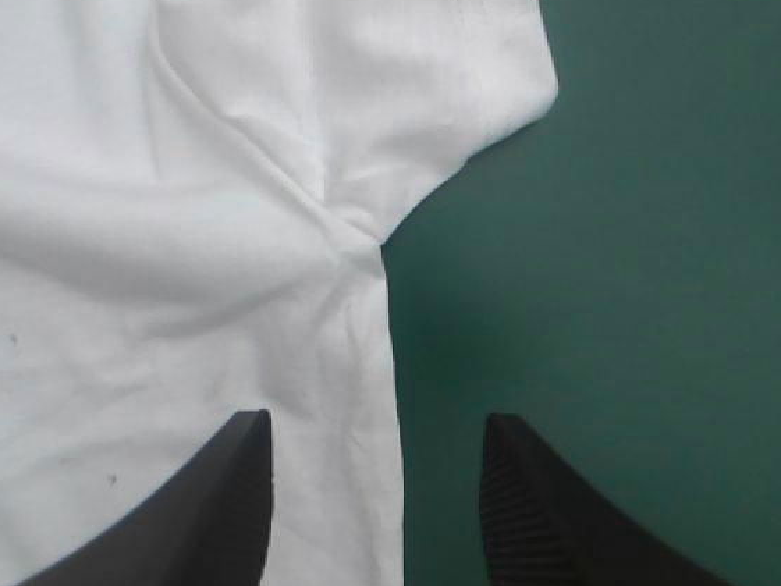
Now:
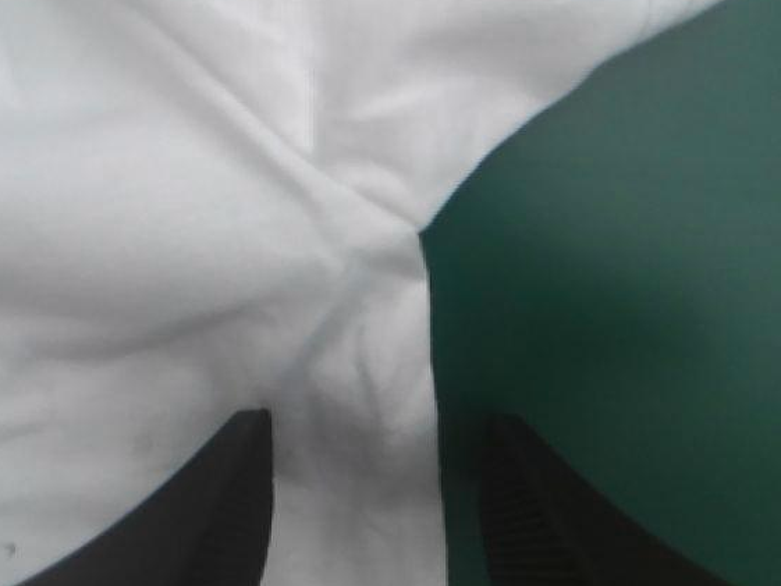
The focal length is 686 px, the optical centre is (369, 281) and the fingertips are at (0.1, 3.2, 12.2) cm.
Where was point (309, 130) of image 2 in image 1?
[322, 189]
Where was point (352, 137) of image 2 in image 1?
[344, 191]
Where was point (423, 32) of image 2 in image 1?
[381, 139]
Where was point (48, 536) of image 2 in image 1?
[139, 468]
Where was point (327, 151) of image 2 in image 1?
[331, 199]
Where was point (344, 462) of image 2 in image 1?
[337, 397]
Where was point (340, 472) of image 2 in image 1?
[335, 404]
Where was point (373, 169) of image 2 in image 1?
[356, 208]
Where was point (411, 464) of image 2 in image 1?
[378, 394]
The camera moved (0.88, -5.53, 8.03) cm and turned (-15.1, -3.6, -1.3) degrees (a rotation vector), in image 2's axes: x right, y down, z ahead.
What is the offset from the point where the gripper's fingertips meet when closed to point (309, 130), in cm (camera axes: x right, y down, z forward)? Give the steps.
In image 1: (322, 189)
Lens distortion: small
Without the rotation = (322, 189) rotated by (15.1, 3.6, 1.3) degrees = (368, -7)
Disparity in y = -7 − 130 = -137 px
Pixels from centre = -7 − 281 = -288 px
Depth = (focal length × move down − pixels from centre × move ahead) / disparity = (686 × (-5.53) − (-288) × 8.03) / (-137) = (-3793.58 − (-2312.64)) / (-137) = -1480.94 / (-137) = 10.8 cm
Right of the camera = (x − centre x) × depth / focal length = (309 − 369) × 10.8 / 686 = -0.9 cm
Down from the camera = (y − centre y) × depth / focal length = (130 − 281) × 10.8 / 686 = -2.4 cm
From the fingertips = (right, down, depth) − fingertips = (-0.9, -2.4, 10.8) − (0.1, 3.2, 12.2) = (-1.0, -5.6, -1.4) cm
If I closed now, would that point be between the fingertips? no
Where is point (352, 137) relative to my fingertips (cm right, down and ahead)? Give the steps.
In image 1: (344, 191)
Lens distortion: small
Without the rotation = (344, 191) rotated by (15.1, 3.6, 1.3) degrees = (391, -4)
Disparity in y = -4 − 137 = -141 px
Pixels from centre = -4 − 281 = -285 px
Depth = (focal length × move down − pixels from centre × move ahead) / disparity = (686 × (-5.53) − (-285) × 8.03) / (-141) = (-3793.58 − (-2288.55)) / (-141) = -1505.03 / (-141) = 10.7 cm
Right of the camera = (x − centre x) × depth / focal length = (352 − 369) × 10.7 / 686 = -0.3 cm
Down from the camera = (y − centre y) × depth / focal length = (137 − 281) × 10.7 / 686 = -2.2 cm
From the fingertips = (right, down, depth) − fingertips = (-0.3, -2.2, 10.7) − (0.1, 3.2, 12.2) = (-0.4, -5.4, -1.5) cm
If I closed now, would that point be between the fingertips? no
